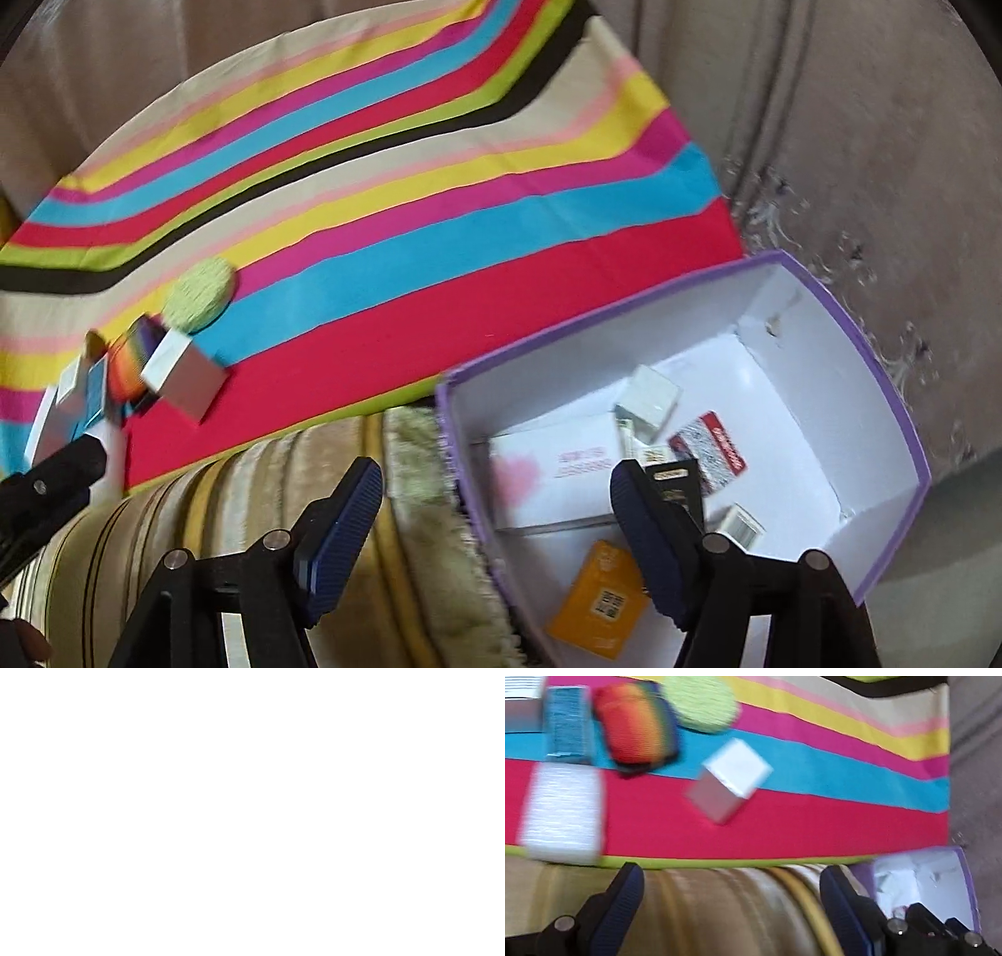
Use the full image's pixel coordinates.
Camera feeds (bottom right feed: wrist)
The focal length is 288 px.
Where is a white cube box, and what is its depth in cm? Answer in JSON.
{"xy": [728, 779], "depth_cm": 18.6}
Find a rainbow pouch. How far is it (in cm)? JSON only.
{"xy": [635, 728], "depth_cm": 18.7}
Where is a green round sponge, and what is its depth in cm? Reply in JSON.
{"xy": [700, 700], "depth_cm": 25.2}
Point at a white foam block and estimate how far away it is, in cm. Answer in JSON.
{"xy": [563, 817], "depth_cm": 14.0}
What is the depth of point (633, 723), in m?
0.187
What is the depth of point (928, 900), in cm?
42.8
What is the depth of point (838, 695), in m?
0.427
